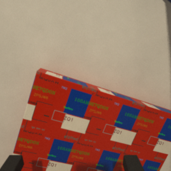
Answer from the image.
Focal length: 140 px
Along the camera's viewing axis, the box seen at (91,128) is 14.9cm out.
The real-world distance between the box seen at (91,128) and the point at (57,138) is approximately 3.7cm.
Relative to the camera, the point at (138,107) sits at a depth of 15.1cm.
In this image, the depth of the point at (57,138) is roughly 14.6cm.
Along the camera's viewing axis, the point at (109,101) is 14.4cm out.
